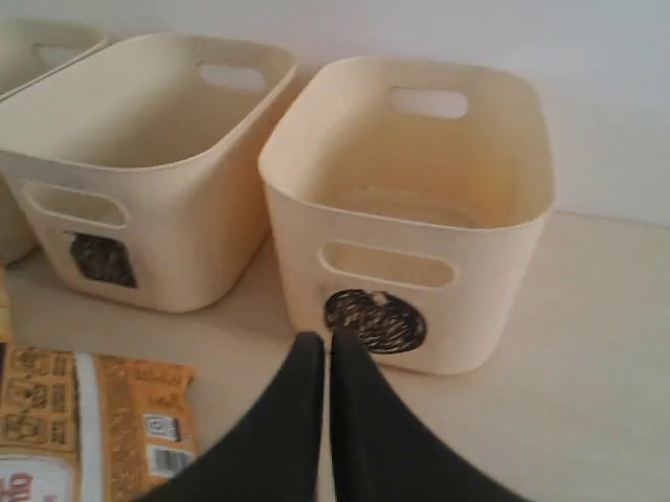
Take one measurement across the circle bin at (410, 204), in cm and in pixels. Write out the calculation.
Physical size ~ 17.4 cm
Edges: (263, 147), (532, 252)
Size in the image = sqrt((532 - 263)**2 + (252 - 147)**2) = 289 px
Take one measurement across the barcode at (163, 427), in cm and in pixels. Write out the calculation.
Physical size ~ 1.9 cm
Edges: (144, 425), (178, 429)
Size in the image = sqrt((178 - 144)**2 + (429 - 425)**2) = 34 px
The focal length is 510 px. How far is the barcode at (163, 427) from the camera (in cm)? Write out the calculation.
Distance = focal length * physical size / size in the image = 510 * 1.9 / 34 = 28.5 cm
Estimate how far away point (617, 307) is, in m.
0.42
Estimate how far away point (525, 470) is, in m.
0.31
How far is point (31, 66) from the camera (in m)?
0.58
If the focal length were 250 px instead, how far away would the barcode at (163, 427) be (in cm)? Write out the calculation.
Distance = focal length * physical size / size in the image = 250 * 1.9 / 34 = 14.0 cm
